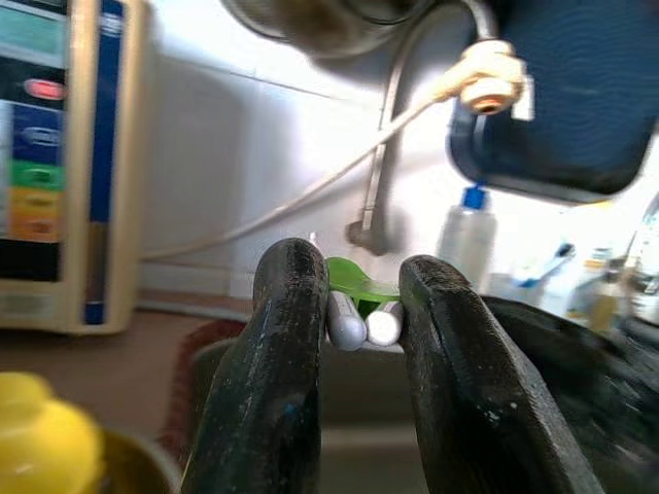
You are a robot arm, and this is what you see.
From this vantage point, how far off is pixel column 429, row 397, in inches? Just the number. 2.8
Determine the distance from pixel column 477, row 71 to pixel column 429, row 397. In inches, please. Just the number. 13.9
How far apart are pixel column 21, row 144 and pixel column 639, row 265 in real space, point to point, in inches? Just the number. 32.5
What's the depth to pixel column 21, row 144, in inches? Just the number. 11.5
How far back from the lens is pixel column 18, row 305, in inches? Just the number. 12.5
What distance is pixel column 477, row 71 from the camera at, in inches? Just the number. 14.0
Work out how far pixel column 269, row 189 is from the camera's viewpoint. In inches, please. Just the number. 20.5
How far does the camera sit from pixel column 639, row 265, in inches? Just the number. 26.5
